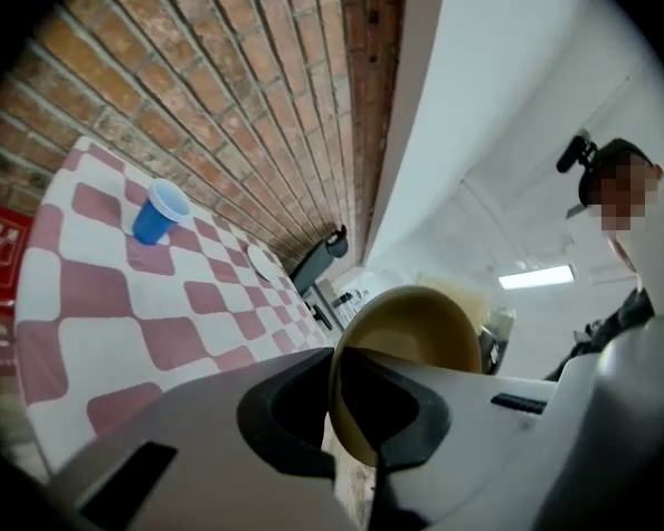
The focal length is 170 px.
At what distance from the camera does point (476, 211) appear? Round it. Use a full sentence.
Looking through the camera, point (476, 211) is about 79 in away.
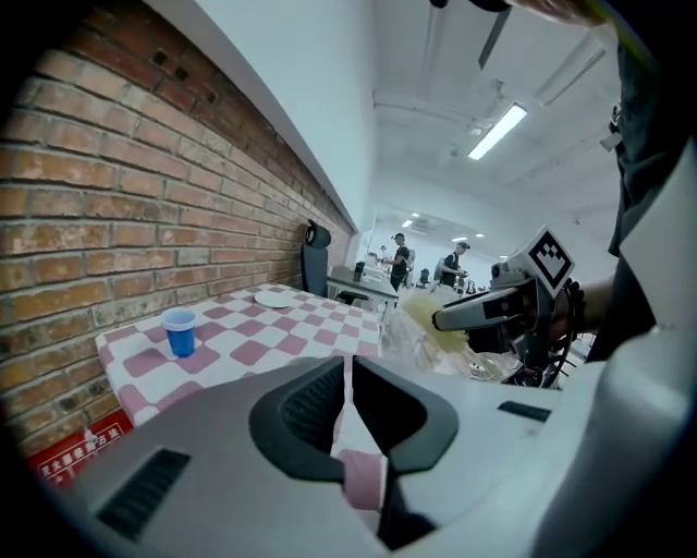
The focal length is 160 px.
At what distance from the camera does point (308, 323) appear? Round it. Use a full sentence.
Looking through the camera, point (308, 323) is about 22 in away.
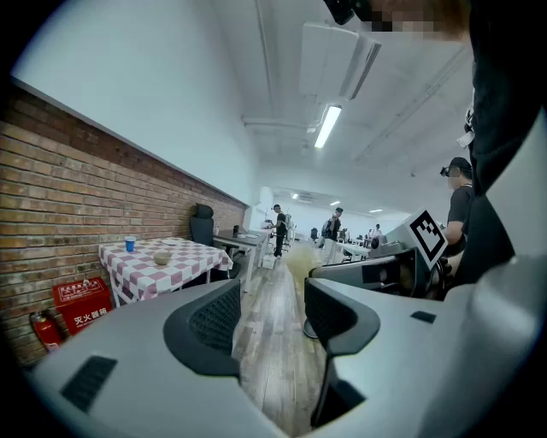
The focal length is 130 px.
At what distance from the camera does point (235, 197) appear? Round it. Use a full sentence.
Looking through the camera, point (235, 197) is about 99 in away.
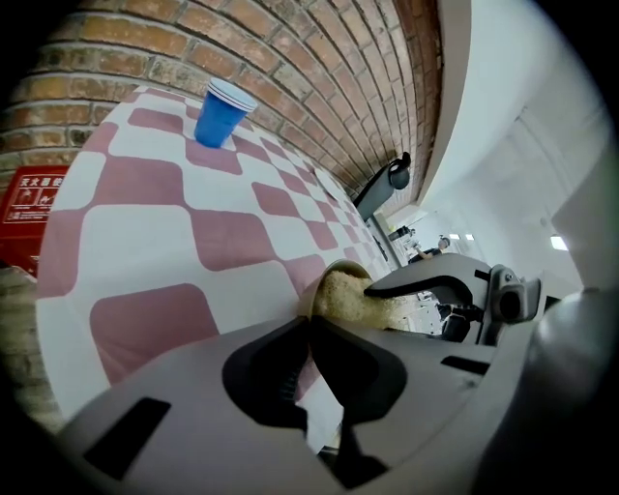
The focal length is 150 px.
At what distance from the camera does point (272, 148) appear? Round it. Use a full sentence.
Looking through the camera, point (272, 148) is about 13 in away.
